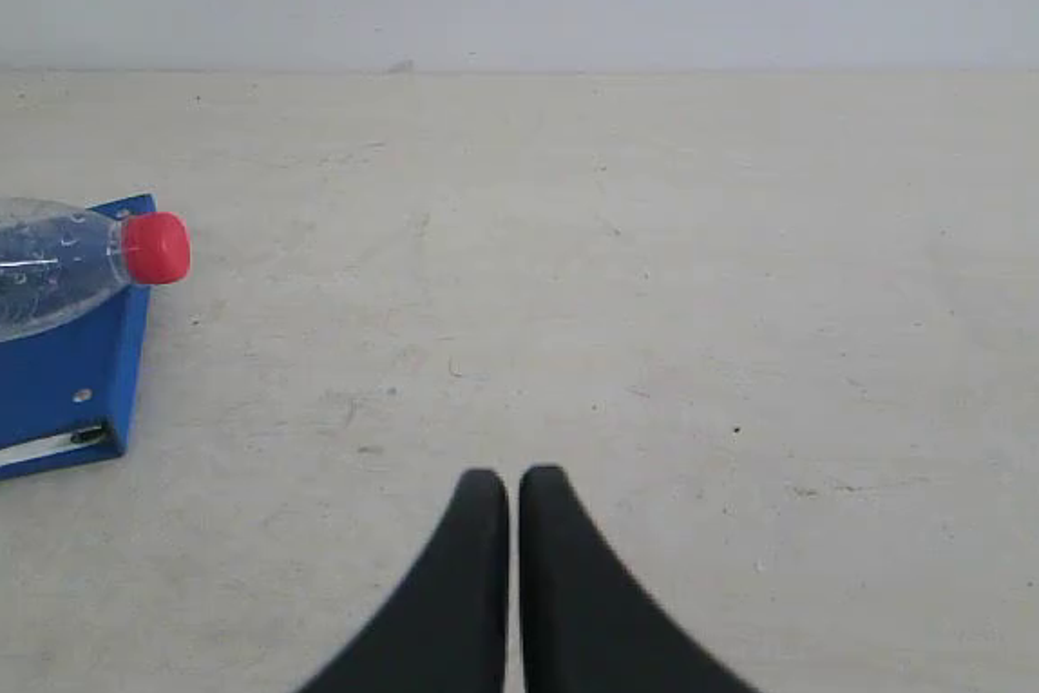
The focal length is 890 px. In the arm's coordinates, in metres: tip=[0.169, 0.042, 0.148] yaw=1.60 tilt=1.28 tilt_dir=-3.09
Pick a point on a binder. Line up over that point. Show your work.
Binder: pixel (31, 391)
Going straight down, the gripper lands: below the picture
Gap right in the picture: about -0.213 m
Gap up in the picture: about 0.204 m
Picture right, in the arm's axes = (cos(yaw), sin(yaw)) = (cos(1.60), sin(1.60)) = (-0.029, 1.000)
Picture up, in the arm's axes = (-sin(yaw), cos(yaw)) = (-1.000, -0.029)
Move = gap right * picture right + gap up * picture up = -0.213 * (-0.029, 1.000) + 0.204 * (-1.000, -0.029) = (-0.198, -0.219) m
New position = tip + move = (0.169, 0.042) + (-0.198, -0.219) = (-0.029, -0.177) m
Length of the move = sqrt((-0.198)^2 + (-0.219)^2) = 0.295 m
Already lined up (within 0.02 m)? 0.295 >= 0.02, so no
